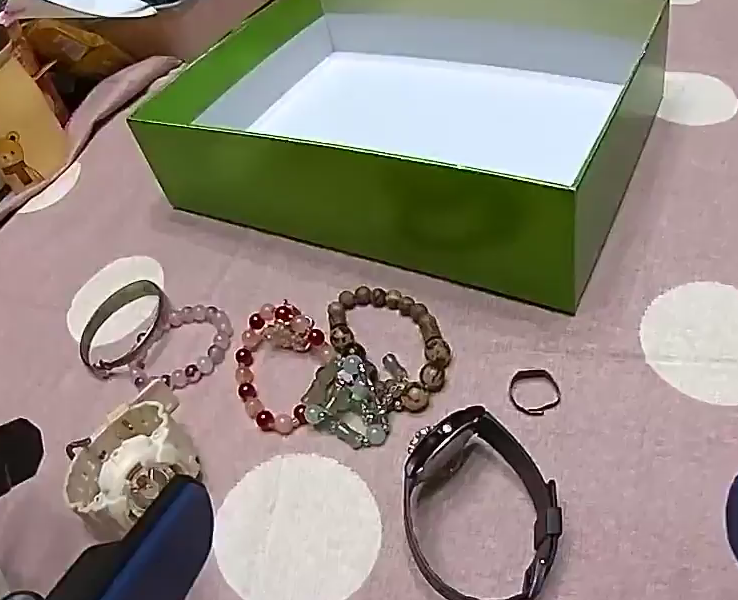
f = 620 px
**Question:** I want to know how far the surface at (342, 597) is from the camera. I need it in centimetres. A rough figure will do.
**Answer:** 21 cm.

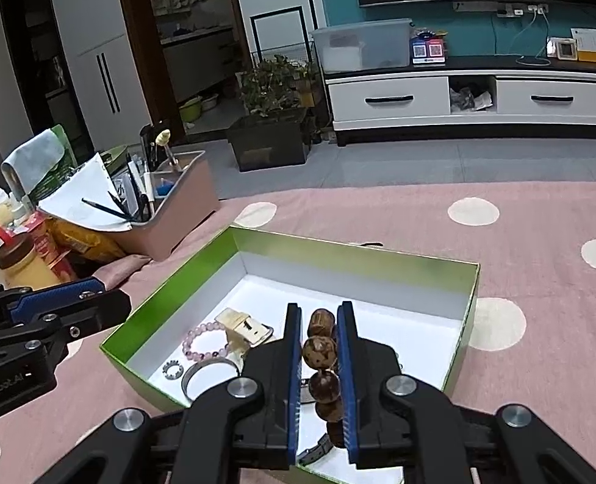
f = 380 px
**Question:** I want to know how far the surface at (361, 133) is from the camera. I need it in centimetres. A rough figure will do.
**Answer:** 189 cm.

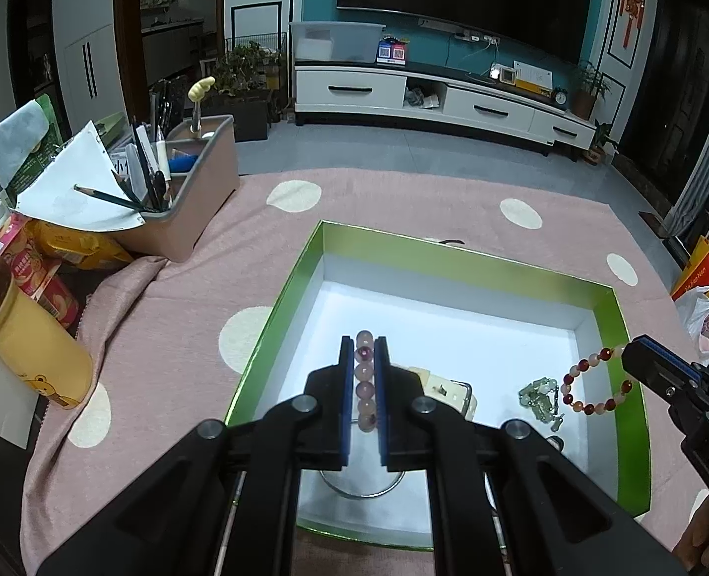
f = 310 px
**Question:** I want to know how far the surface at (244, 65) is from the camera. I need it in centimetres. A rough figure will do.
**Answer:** 129 cm.

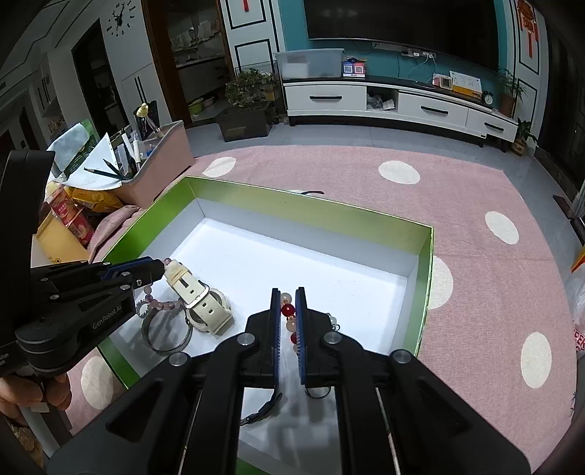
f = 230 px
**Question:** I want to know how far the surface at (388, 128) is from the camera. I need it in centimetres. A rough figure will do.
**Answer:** 148 cm.

